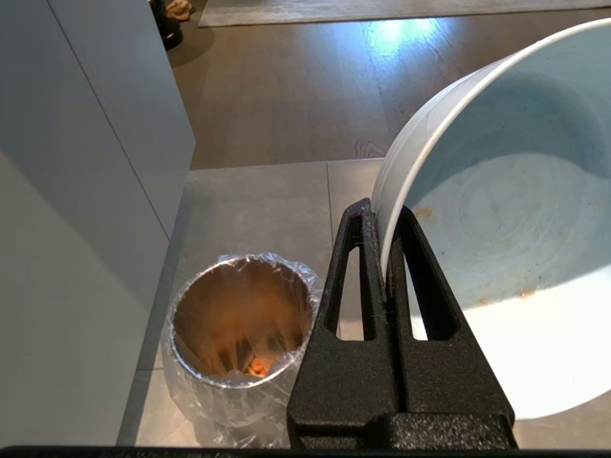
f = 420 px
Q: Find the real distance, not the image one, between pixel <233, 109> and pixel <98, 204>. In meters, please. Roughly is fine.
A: Approx. 0.9 m
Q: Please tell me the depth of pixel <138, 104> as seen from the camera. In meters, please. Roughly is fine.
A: Approx. 0.8 m
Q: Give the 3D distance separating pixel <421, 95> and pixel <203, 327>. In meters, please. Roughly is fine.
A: Approx. 1.1 m
